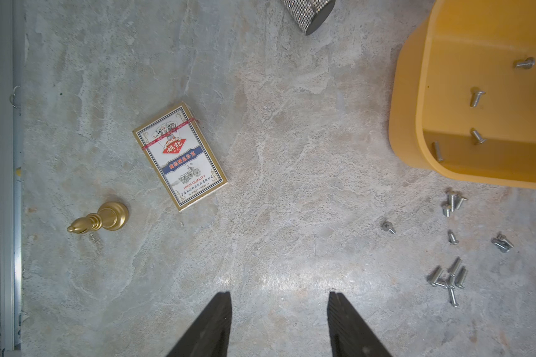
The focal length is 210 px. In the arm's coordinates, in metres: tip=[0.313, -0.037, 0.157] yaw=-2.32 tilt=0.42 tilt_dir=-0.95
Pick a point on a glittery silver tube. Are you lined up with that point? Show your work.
Glittery silver tube: at (309, 1)
Spot straight below the gripper: (272, 218)
Error right in the image: about 0.034 m
Error up in the image: about 0.195 m
Image right, in the arm's axes = (cos(yaw), sin(yaw)) = (cos(-2.32), sin(-2.32)) = (-0.681, -0.732)
Image up, in the arm's axes = (-sin(yaw), cos(yaw)) = (0.732, -0.681)
Move = error right * image right + error up * image up = 0.034 * (-0.681, -0.732) + 0.195 * (0.732, -0.681) = (0.120, -0.158) m
Goal = tip + move = (0.313, -0.037) + (0.120, -0.158) = (0.433, -0.195) m
Length of the move = sqrt(0.120^2 + (-0.158)^2) = 0.198 m
Lined up (within 0.02 m)? 0.198 >= 0.02, so no
